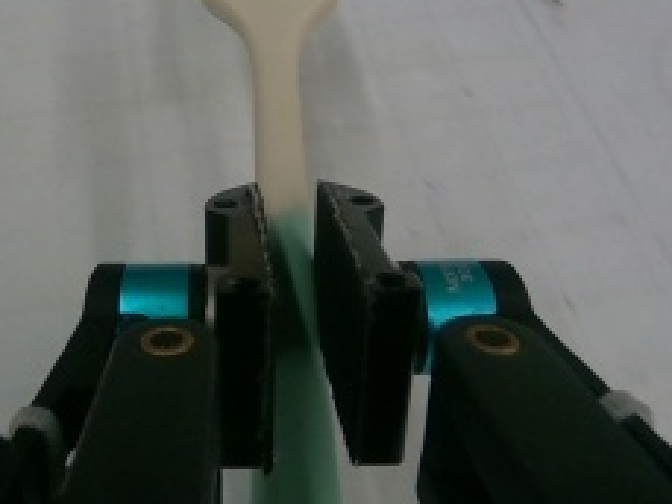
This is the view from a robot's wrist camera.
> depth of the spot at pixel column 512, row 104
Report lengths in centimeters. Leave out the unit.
19.0
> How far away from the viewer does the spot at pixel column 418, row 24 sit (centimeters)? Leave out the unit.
20.0
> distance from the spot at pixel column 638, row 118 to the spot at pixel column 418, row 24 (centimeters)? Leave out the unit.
6.7
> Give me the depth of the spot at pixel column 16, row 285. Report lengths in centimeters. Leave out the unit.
14.0
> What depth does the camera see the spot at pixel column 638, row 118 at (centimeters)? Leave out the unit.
19.4
